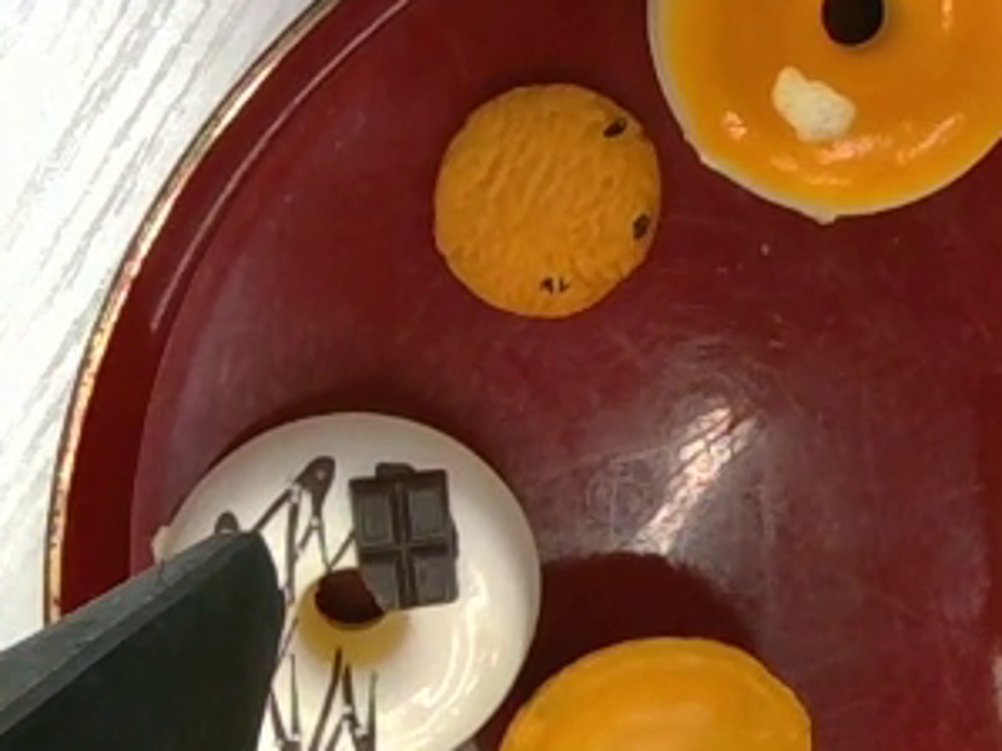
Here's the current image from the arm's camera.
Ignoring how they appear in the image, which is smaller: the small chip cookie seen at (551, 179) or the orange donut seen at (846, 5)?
The small chip cookie
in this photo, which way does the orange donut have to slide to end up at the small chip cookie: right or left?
Left
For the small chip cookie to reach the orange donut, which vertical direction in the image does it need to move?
Up
